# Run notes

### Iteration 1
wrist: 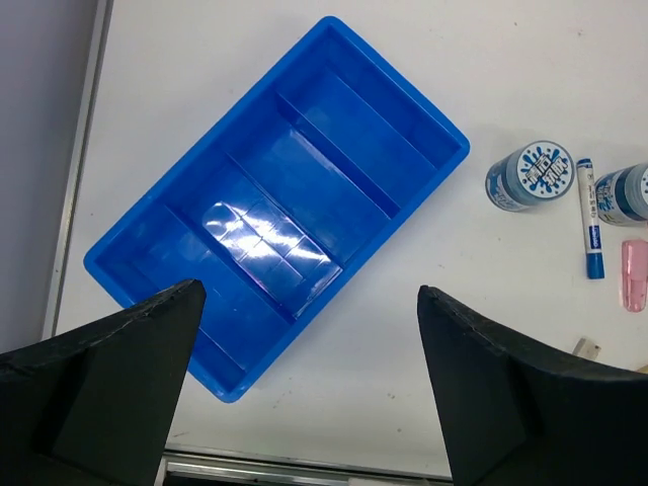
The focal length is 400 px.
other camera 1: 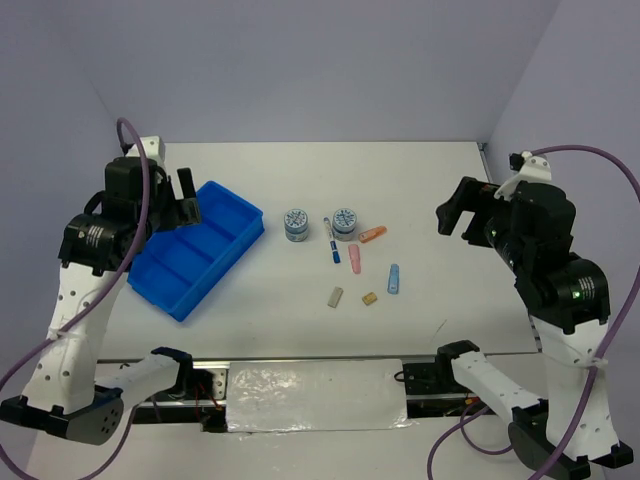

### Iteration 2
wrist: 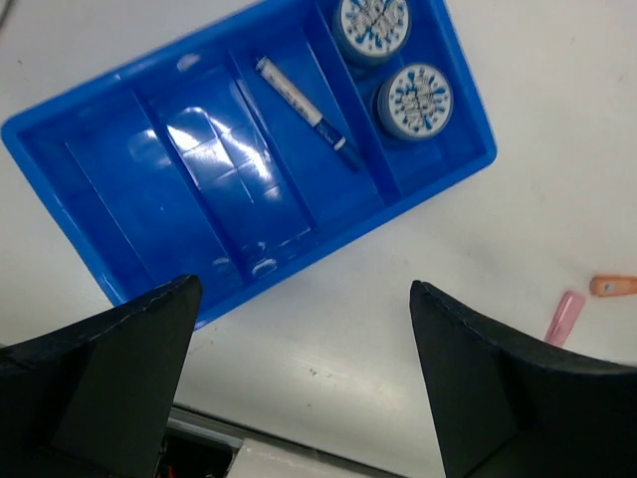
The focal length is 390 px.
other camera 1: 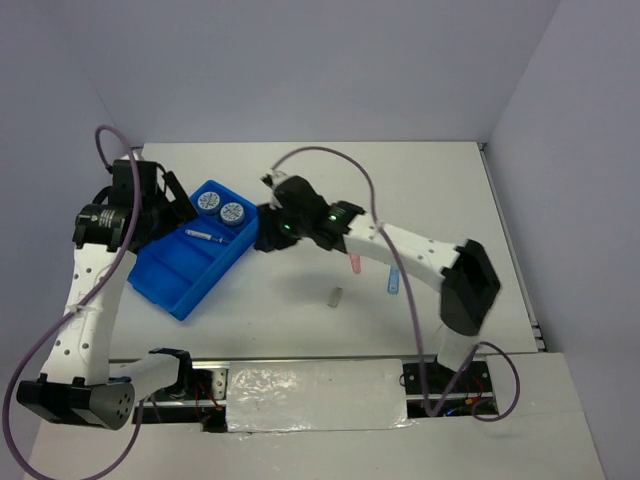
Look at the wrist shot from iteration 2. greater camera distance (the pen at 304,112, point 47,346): The pen at 304,112.
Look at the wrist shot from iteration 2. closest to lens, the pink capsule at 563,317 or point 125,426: Point 125,426.
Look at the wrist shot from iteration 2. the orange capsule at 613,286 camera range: 49 centimetres.
